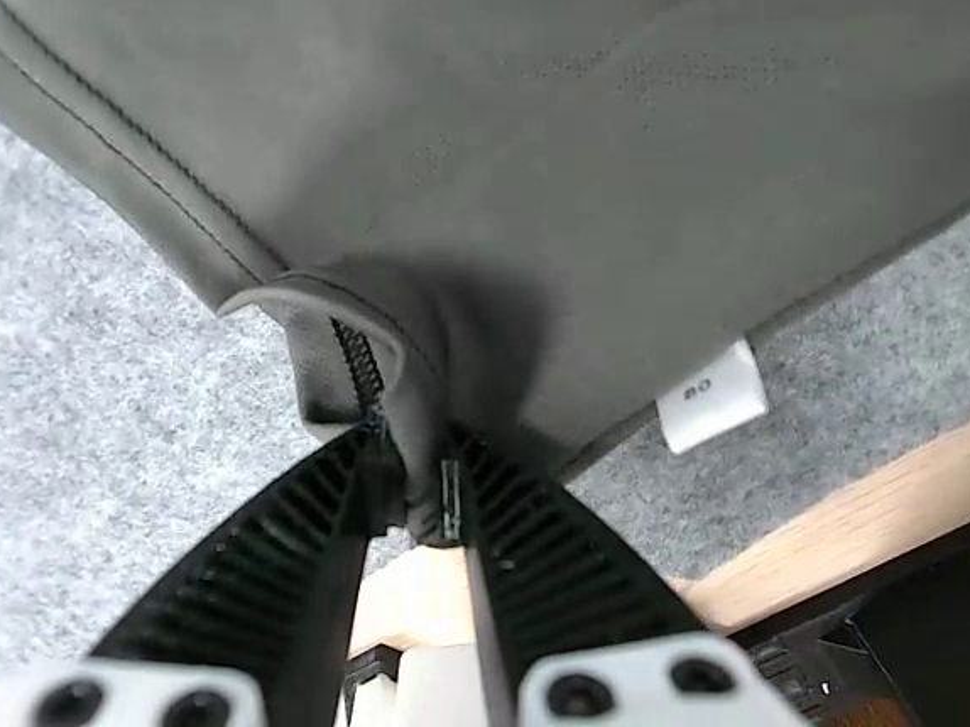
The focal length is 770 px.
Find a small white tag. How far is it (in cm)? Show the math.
Pixel: (708, 399)
Edge pixels: (697, 372), (725, 431)
Size in the image = sqrt((725 - 697)^2 + (431 - 372)^2) = 65 px
Real size ≈ 1.6 cm
Distance = focal length * real size / size in the image = 770 * 1.6 / 65 = 19.0 cm
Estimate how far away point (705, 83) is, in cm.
16.4
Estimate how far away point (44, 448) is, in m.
0.207
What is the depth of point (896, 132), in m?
0.164
